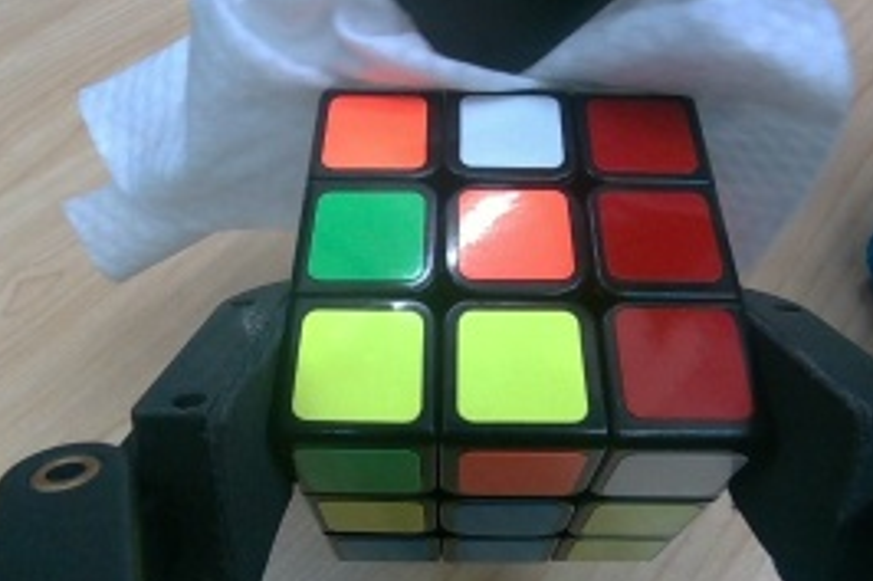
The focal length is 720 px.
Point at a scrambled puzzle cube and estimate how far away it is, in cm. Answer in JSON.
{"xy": [513, 402], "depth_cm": 7.2}
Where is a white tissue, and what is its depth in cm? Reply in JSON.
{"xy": [723, 34], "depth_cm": 9.7}
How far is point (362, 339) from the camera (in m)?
0.076
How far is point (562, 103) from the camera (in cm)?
9.6
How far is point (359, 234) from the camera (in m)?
0.084
